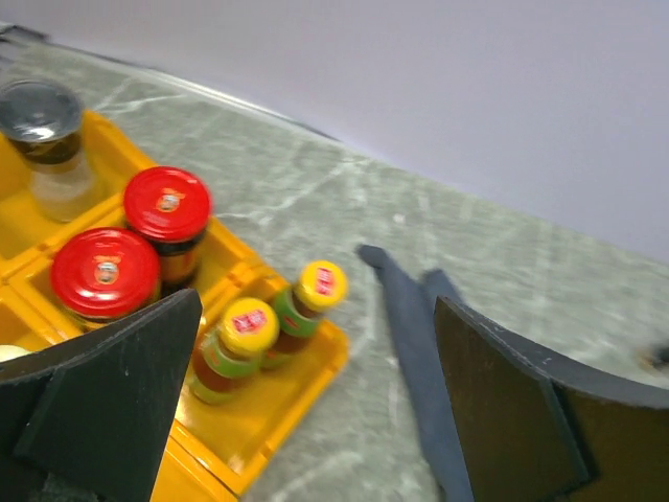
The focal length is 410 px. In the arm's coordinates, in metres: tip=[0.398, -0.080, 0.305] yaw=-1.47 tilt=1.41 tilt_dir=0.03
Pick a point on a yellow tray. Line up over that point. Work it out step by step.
Yellow tray: at (233, 438)
Where the gripper would land: (229, 398)
Gap right in the image ≈ 0.018 m
Gap up in the image ≈ -0.022 m
Image right, in the arm's axes = (cos(yaw), sin(yaw)) = (cos(-1.47), sin(-1.47)) = (0.101, -0.995)
Image up, in the arm's axes = (-sin(yaw), cos(yaw)) = (0.995, 0.101)
Move = gap right × image right + gap up × image up = 0.018 × (0.101, -0.995) + (-0.022) × (0.995, 0.101) = (-0.020, -0.020) m
Target = tip + move = (0.398, -0.080) + (-0.020, -0.020) = (0.378, -0.100) m
Length of the move = √((-0.020)² + (-0.020)²) = 0.028 m
Lined up already (within 0.02 m)? 0.028 ≥ 0.02, so no
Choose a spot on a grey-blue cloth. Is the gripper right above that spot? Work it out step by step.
Grey-blue cloth: at (410, 300)
Where the gripper would land: (229, 398)
Gap right in the image ≈ 0.206 m
Gap up in the image ≈ 0.137 m
Image right, in the arm's axes = (cos(yaw), sin(yaw)) = (cos(-1.47), sin(-1.47)) = (0.101, -0.995)
Image up, in the arm's axes = (-sin(yaw), cos(yaw)) = (0.995, 0.101)
Move = gap right × image right + gap up × image up = 0.206 × (0.101, -0.995) + 0.137 × (0.995, 0.101) = (0.157, -0.191) m
Target = tip + move = (0.398, -0.080) + (0.157, -0.191) = (0.555, -0.271) m
Length of the move = √(0.157² + (-0.191)²) = 0.247 m
Lined up (within 0.02 m)? 0.247 ≥ 0.02, so no
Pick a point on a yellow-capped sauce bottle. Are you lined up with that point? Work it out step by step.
Yellow-capped sauce bottle: at (300, 305)
Where the gripper would land: (229, 398)
Gap right in the image ≈ 0.027 m
Gap up in the image ≈ 0.048 m
Image right, in the arm's axes = (cos(yaw), sin(yaw)) = (cos(-1.47), sin(-1.47)) = (0.101, -0.995)
Image up, in the arm's axes = (-sin(yaw), cos(yaw)) = (0.995, 0.101)
Move = gap right × image right + gap up × image up = 0.027 × (0.101, -0.995) + 0.048 × (0.995, 0.101) = (0.050, -0.022) m
Target = tip + move = (0.398, -0.080) + (0.050, -0.022) = (0.448, -0.102) m
Length of the move = √(0.050² + (-0.022)²) = 0.055 m
Lined up (within 0.02 m)? 0.055 ≥ 0.02, so no
